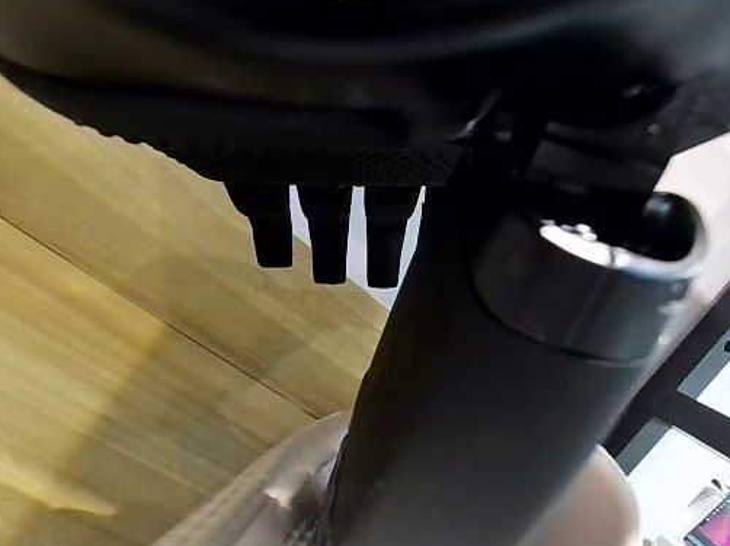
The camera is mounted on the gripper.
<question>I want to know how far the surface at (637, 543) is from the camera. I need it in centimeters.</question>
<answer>12.5</answer>
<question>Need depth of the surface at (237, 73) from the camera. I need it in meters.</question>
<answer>0.050</answer>
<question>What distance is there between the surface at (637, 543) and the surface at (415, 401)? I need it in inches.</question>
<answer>4.3</answer>
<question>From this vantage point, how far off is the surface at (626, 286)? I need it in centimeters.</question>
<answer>4.7</answer>
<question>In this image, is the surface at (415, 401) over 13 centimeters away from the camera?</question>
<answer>no</answer>
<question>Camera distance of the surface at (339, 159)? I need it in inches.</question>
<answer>2.9</answer>
